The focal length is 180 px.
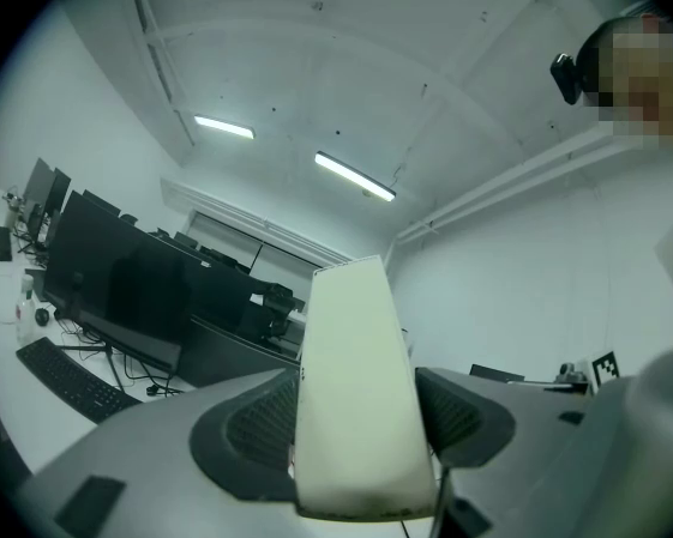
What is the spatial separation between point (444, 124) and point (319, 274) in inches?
100.29

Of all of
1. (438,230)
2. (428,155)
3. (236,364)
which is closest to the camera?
(236,364)

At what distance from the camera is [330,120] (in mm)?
2247

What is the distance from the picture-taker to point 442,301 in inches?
83.51

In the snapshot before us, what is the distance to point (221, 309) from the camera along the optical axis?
734 millimetres

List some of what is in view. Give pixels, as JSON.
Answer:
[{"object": "glasses case", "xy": [359, 391]}]

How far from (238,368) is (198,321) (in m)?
0.218

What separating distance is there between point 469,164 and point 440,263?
1462 millimetres

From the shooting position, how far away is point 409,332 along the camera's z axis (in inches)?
98.29

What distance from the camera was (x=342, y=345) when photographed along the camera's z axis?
9.3 cm

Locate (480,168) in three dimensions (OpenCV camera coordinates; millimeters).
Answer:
(1823, -1353, 1761)

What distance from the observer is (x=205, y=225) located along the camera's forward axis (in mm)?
3759

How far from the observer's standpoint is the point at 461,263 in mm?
2044

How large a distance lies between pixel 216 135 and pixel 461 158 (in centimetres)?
480.0

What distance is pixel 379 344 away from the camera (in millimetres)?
86

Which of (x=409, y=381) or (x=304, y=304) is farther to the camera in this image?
(x=304, y=304)

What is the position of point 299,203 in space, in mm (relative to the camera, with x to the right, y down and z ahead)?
(-806, -1414, 3763)

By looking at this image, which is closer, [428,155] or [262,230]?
[428,155]
